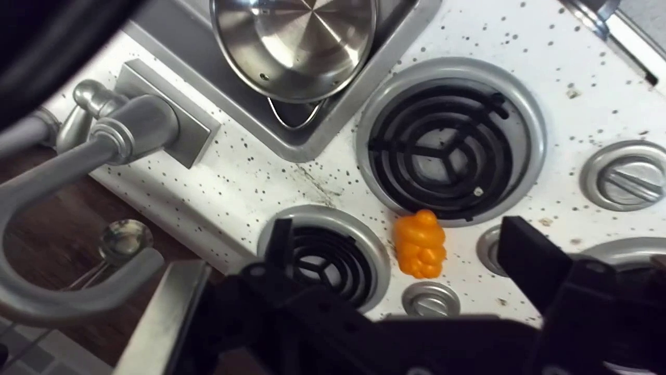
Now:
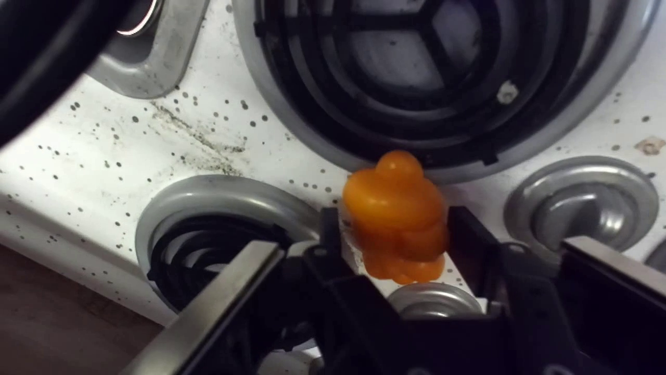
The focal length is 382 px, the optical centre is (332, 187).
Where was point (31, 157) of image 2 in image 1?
[210, 180]
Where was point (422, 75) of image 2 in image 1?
[441, 176]
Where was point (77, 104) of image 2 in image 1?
[252, 158]
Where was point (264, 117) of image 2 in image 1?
[356, 181]
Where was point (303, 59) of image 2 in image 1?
[386, 160]
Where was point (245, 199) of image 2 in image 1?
[335, 220]
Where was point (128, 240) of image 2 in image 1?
[251, 236]
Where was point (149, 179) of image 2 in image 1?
[279, 202]
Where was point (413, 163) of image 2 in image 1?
[433, 216]
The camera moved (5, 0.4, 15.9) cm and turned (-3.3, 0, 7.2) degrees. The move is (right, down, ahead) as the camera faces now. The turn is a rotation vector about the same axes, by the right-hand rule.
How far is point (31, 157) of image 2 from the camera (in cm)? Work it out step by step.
In image 1: (210, 180)
Lens distortion: small
Without the rotation = (210, 180) rotated by (3.3, 0, -7.2) degrees = (209, 173)
Parallax in x = 209 - 31 = 178 px
Pixels from centre = 209 - 332 = -123 px
Depth = (focal length * move right - pixels from centre * move ahead) / parallax = (382 * 5 - (-123) * 15.9) / 178 = (1910 - (-1955.7)) / 178 = 3865.7 / 178 = 21.7 cm
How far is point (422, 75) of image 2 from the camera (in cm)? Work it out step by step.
In image 1: (441, 176)
Lens distortion: small
Without the rotation = (441, 176) rotated by (3.3, 0, -7.2) degrees = (438, 140)
Parallax in y = 140 - 75 = 65 px
Pixels from centre = 140 - 187 = -47 px
Depth = (focal length * move down - pixels from centre * move ahead) / parallax = (382 * 0.4 - (-47) * 15.9) / 65 = (152.8 - (-747.3)) / 65 = 900.1 / 65 = 13.8 cm
